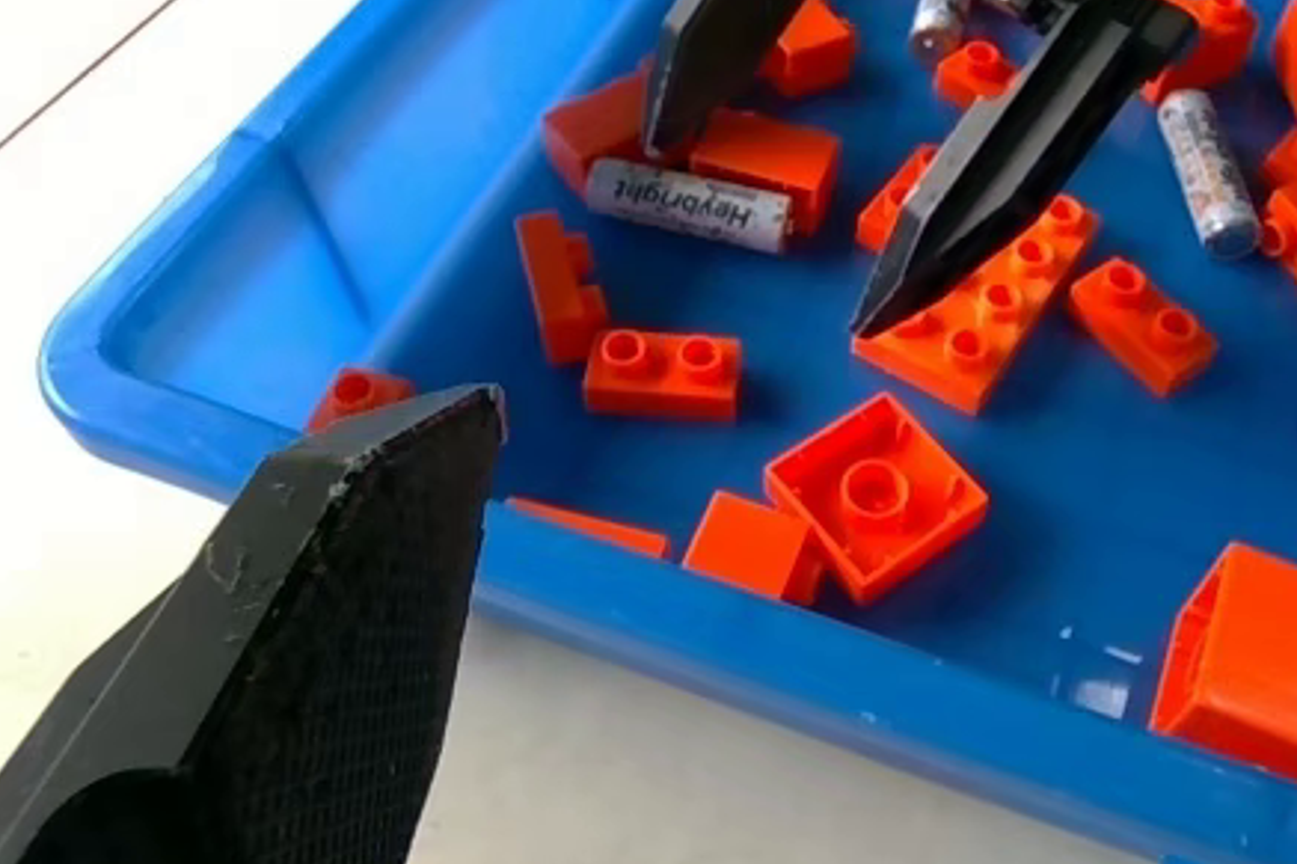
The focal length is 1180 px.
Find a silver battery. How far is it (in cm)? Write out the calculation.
Location: (698, 206)
Opposite edges: (590, 184), (787, 226)
Span in pixels = sqrt((787 - 590)^2 + (226 - 184)^2) = 201 px
True span: about 4.3 cm
Depth = focal length * true span / span in pixels = 1180 * 4.3 / 201 = 25.2 cm
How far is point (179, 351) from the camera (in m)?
0.181
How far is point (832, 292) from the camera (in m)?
0.247
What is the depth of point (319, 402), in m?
0.213
